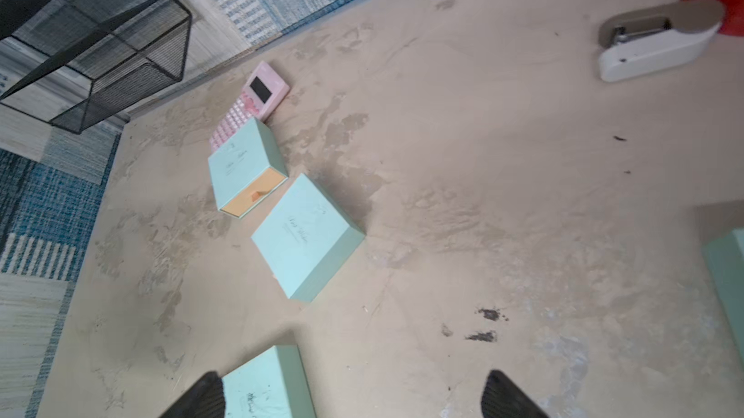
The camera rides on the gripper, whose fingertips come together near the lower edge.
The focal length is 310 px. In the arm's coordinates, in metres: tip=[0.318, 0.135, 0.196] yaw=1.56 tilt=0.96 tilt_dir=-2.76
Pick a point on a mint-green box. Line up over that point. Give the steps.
Mint-green box: at (307, 239)
Going straight down, the gripper lands at: (464, 374)
Gap right in the image ~ -0.132 m
Gap up in the image ~ 0.117 m
Image right, in the arm's axes = (cos(yaw), sin(yaw)) = (cos(1.56), sin(1.56)) = (0.011, 1.000)
Image up, in the arm's axes = (-sin(yaw), cos(yaw)) = (-1.000, 0.011)
Move = gap right * image right + gap up * image up = -0.132 * (0.011, 1.000) + 0.117 * (-1.000, 0.011) = (-0.118, -0.131) m
Target = tip + move = (0.318, 0.135) + (-0.118, -0.131) = (0.200, 0.004) m
Distance to move = sqrt((-0.118)**2 + (-0.131)**2) = 0.176 m
Already lined up (within 0.02 m)? 0.176 >= 0.02, so no
